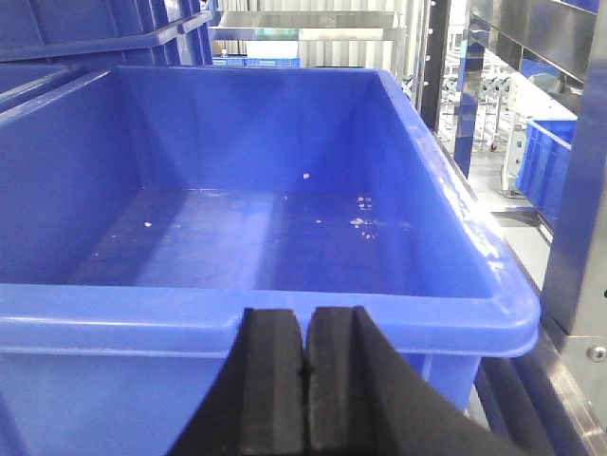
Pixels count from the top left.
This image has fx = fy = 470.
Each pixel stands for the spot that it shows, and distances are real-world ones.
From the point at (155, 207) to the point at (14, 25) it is 11in.
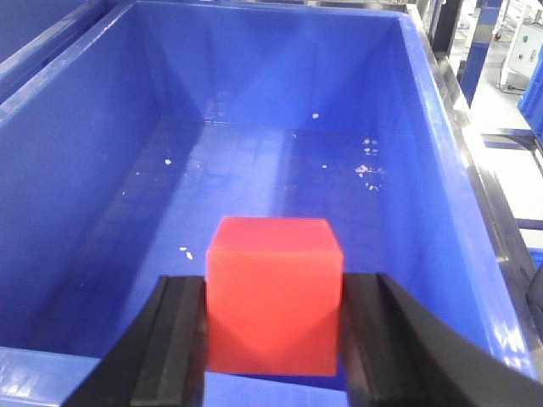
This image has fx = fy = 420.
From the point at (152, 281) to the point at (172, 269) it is 1in.
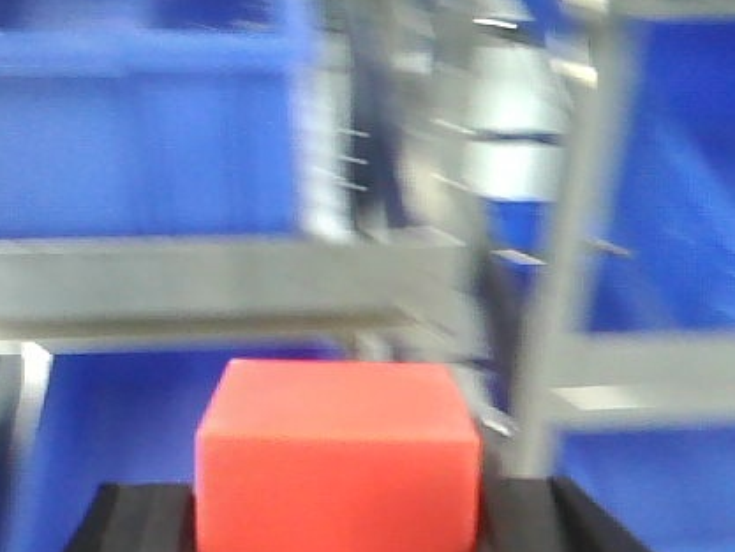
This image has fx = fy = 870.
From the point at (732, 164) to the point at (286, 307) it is 24in.
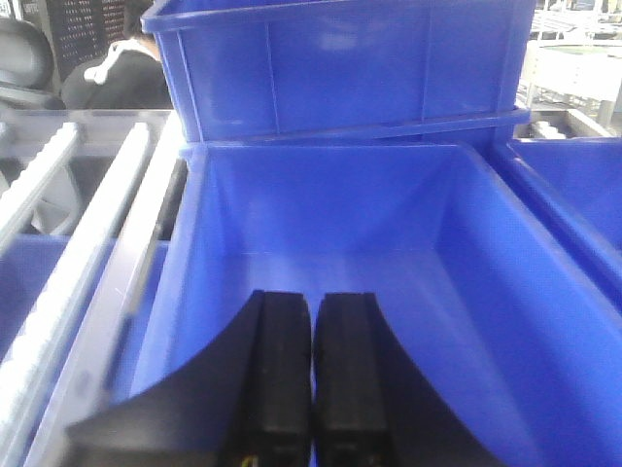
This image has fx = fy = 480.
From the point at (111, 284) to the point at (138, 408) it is 22in.
